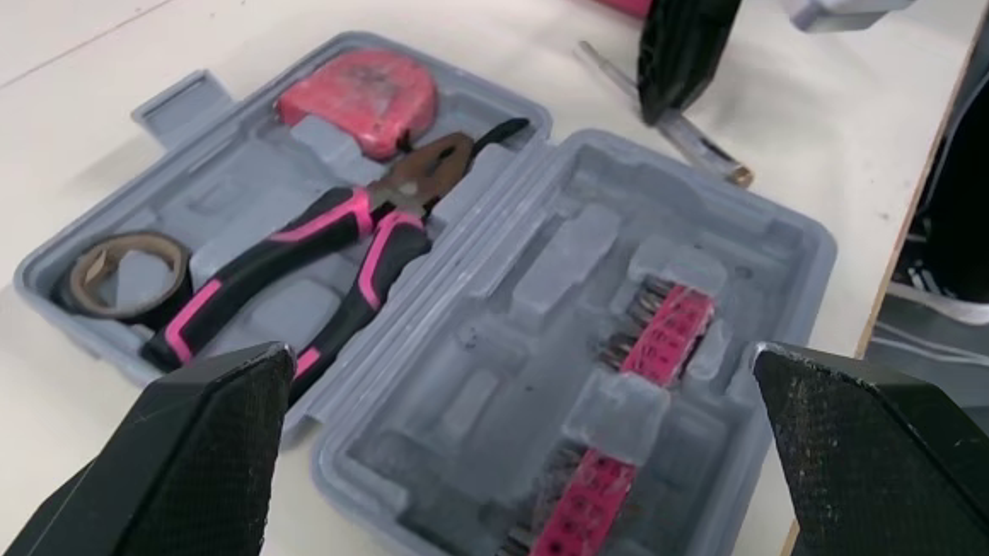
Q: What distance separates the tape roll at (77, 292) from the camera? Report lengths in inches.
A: about 9 in
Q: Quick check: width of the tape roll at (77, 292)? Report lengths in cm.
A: about 4 cm
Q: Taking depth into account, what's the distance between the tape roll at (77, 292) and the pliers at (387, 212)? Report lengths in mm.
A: about 117 mm
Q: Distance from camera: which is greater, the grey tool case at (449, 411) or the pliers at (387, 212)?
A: the pliers
